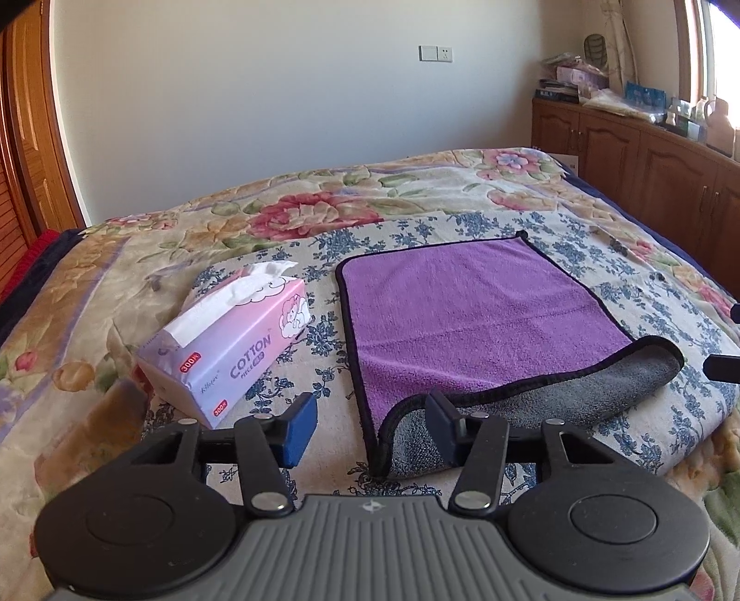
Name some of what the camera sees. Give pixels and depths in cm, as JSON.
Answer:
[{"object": "tissue box", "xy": [231, 351], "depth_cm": 24.8}, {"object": "towel", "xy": [480, 313], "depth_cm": 33.7}]

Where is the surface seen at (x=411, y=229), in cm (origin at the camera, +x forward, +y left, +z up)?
(52.6, -5.8, 14.2)

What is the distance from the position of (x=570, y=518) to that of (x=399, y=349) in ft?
0.842

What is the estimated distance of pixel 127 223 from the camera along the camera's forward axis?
693mm

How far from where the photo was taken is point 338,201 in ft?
2.329

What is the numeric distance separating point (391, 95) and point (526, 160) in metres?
0.848

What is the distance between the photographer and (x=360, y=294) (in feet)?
1.254

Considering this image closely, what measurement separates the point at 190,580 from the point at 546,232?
23.46 inches

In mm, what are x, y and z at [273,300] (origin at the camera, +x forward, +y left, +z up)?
(288, 87, 17)

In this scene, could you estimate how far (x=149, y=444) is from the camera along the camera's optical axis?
78 mm

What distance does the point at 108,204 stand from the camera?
131.6cm

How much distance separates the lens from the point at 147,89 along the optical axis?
1.055 meters

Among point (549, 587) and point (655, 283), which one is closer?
point (549, 587)

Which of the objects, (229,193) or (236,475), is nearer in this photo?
(236,475)

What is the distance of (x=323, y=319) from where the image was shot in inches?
14.07

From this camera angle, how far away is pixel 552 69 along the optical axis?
129.4cm

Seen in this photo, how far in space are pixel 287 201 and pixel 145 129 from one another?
1.169 m

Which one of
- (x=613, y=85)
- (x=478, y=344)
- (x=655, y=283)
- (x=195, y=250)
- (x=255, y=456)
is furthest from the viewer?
(x=613, y=85)
